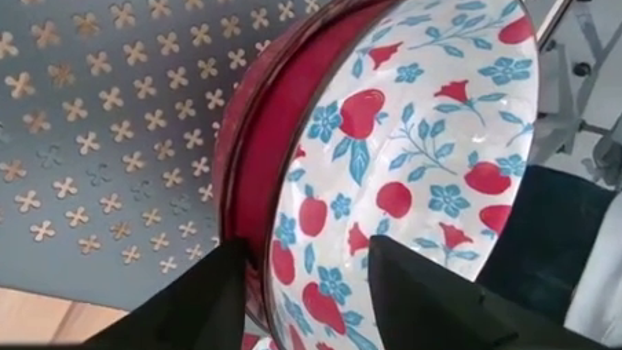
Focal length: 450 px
(1) depth from camera for the point at (335, 244)
(A) 10 centimeters (B) 17 centimeters (C) 6 centimeters
Solution: (B)
(2) I'd like the distance from the camera to the point at (469, 0).
(A) 19 centimeters (B) 29 centimeters (C) 12 centimeters
Solution: (C)
(3) How far is the point at (189, 283) located from the point at (229, 247)? A rough figure will do.
Solution: 2 centimeters.
(4) depth of the point at (189, 283)
(A) 8 centimeters (B) 16 centimeters (C) 4 centimeters
Solution: (A)
(5) How far away does the point at (119, 143) sit from the point where this was shot?
(A) 7 centimeters (B) 27 centimeters (C) 14 centimeters (D) 4 centimeters
Solution: (C)
(6) I'd like the distance from the camera to the point at (229, 247).
(A) 27 centimeters (B) 19 centimeters (C) 9 centimeters (D) 13 centimeters
Solution: (C)
(7) Please determine how far apart the point at (240, 199) and the point at (299, 55) are.
(A) 4 centimeters (B) 6 centimeters (C) 10 centimeters
Solution: (A)
